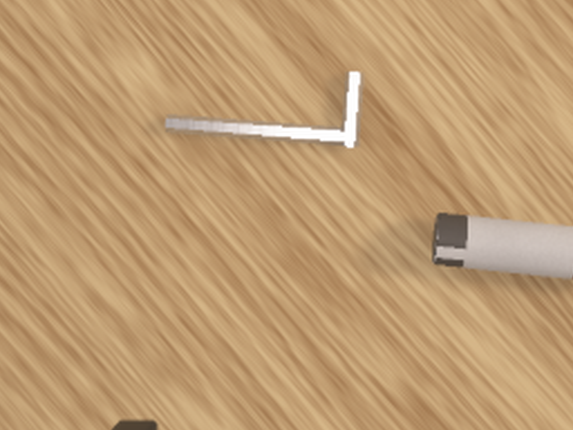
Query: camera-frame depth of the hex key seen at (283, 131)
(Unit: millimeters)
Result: 234 mm
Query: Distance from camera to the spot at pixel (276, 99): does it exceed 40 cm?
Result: no
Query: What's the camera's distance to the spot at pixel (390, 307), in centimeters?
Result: 23.8 cm
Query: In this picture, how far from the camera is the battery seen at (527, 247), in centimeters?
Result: 21.8 cm
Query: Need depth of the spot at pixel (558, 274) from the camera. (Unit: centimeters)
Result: 22.1 cm
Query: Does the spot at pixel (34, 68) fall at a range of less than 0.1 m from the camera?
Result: no
